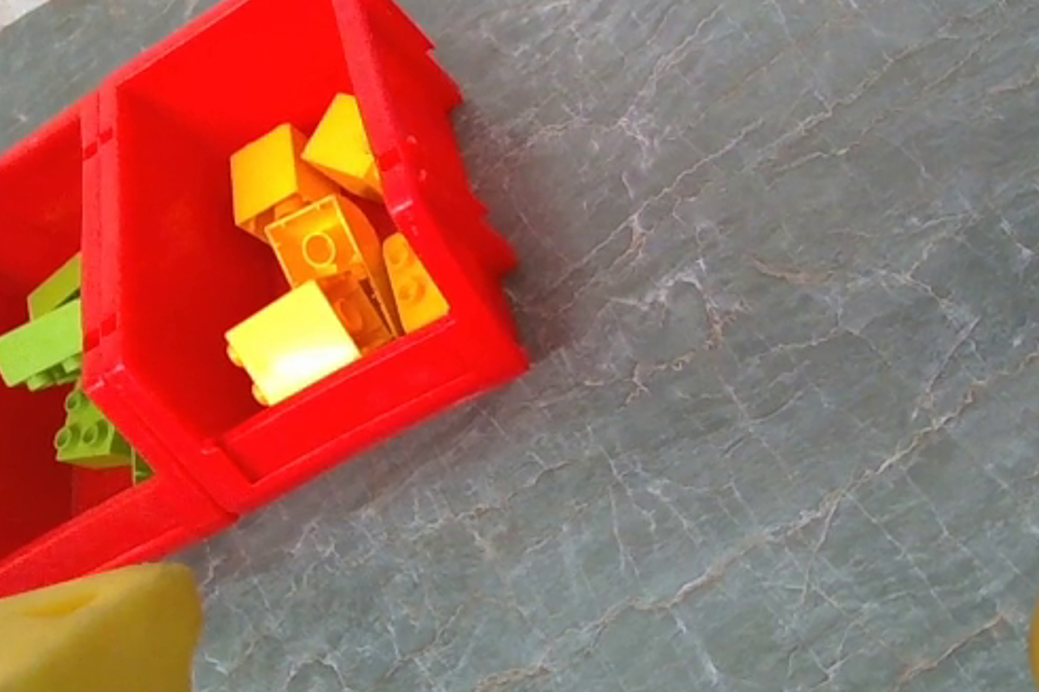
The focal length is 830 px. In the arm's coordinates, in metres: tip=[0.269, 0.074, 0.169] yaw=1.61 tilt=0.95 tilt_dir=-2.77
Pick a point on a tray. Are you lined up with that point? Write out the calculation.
Tray: at (335, 432)
Spot straight below the gripper: (859, 641)
Error right in the image ≈ -0.156 m
Error up in the image ≈ 0.064 m
Image right, in the arm's axes = (cos(yaw), sin(yaw)) = (cos(1.61), sin(1.61)) = (-0.039, 0.999)
Image up, in the arm's axes = (-sin(yaw), cos(yaw)) = (-0.999, -0.039)
Move = error right · image right + error up · image up = -0.156 · (-0.039, 0.999) + 0.064 · (-0.999, -0.039) = (-0.058, -0.158) m
Target = tip + move = (0.269, 0.074) + (-0.058, -0.158) = (0.211, -0.084) m
Length of the move = √((-0.058)² + (-0.158)²) = 0.168 m
Lined up (within 0.02 m)? 0.168 ≥ 0.02, so no
